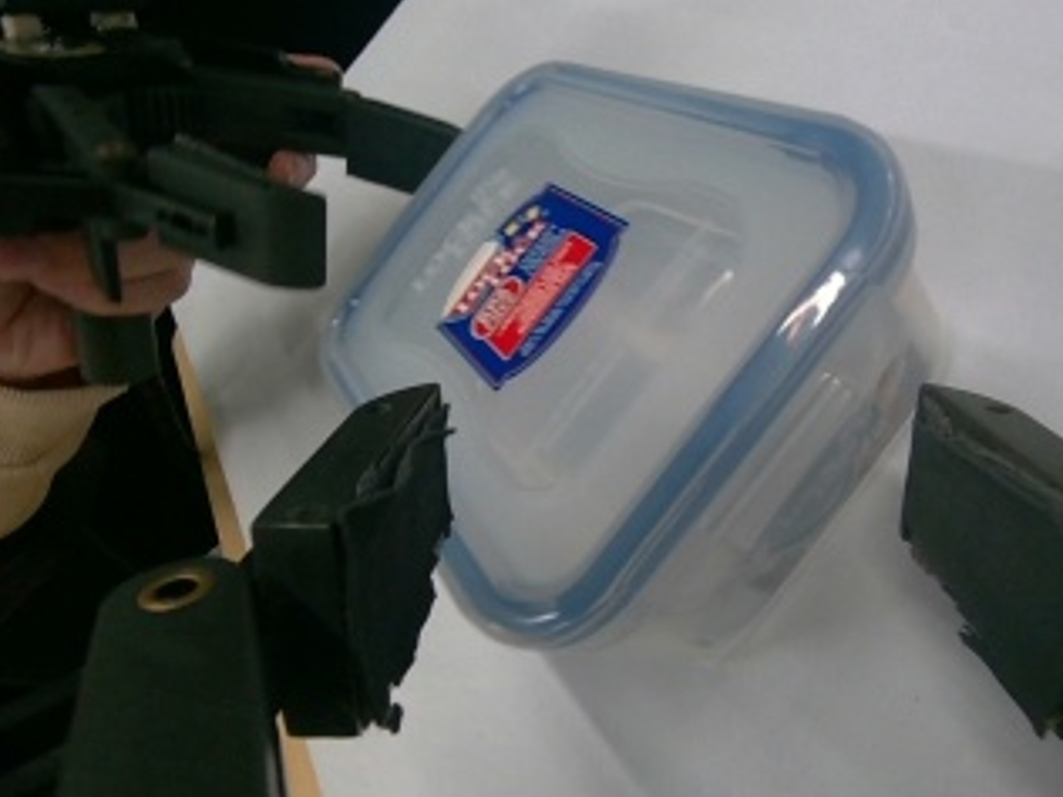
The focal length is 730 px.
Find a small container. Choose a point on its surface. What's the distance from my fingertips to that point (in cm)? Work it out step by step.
Where the fingertips would meet: at (672, 435), depth ≈ 11.2 cm
Small container: at (644, 287), depth ≈ 11.7 cm
Forward = object depth - fingertip depth = 11.7 - 11.2 = 0.5 cm
Right of the fingertips ≈ -0.4 cm
Down from the fingertips ≈ -2.3 cm
Straight-line distance = sqrt(forward^2 + right^2 + down^2) = sqrt(0.5^2 + (-0.4)^2 + (-2.3)^2) = 2.4 cm
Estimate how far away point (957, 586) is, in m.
0.088
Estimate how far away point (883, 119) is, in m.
0.173
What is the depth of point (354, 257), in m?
0.308
